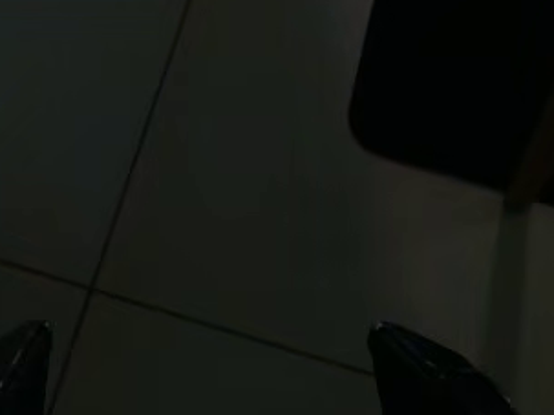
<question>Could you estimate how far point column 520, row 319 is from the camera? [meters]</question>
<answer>about 0.815 meters</answer>
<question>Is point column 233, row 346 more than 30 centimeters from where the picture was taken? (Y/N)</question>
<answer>Y</answer>
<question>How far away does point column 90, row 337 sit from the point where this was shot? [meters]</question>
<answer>about 0.716 meters</answer>
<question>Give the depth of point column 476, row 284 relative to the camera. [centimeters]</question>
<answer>about 82.1 centimeters</answer>
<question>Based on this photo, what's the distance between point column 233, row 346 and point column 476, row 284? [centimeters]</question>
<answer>about 27.3 centimeters</answer>
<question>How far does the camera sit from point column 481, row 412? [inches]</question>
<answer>about 3.3 inches</answer>
